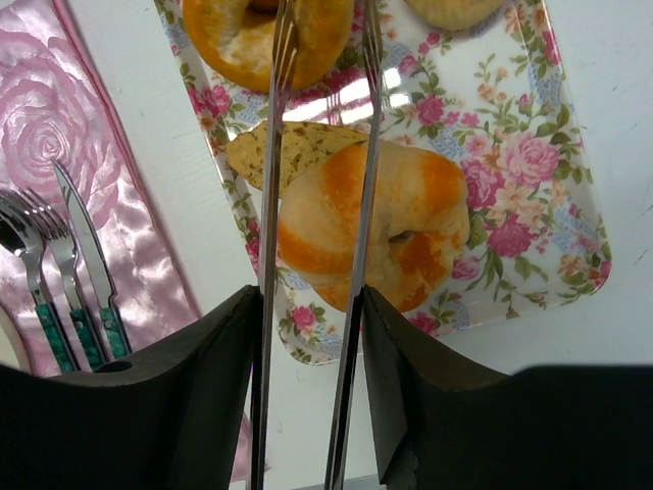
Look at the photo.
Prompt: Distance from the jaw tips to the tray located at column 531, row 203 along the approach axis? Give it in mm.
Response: 98

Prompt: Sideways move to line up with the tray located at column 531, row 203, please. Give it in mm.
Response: 133 right

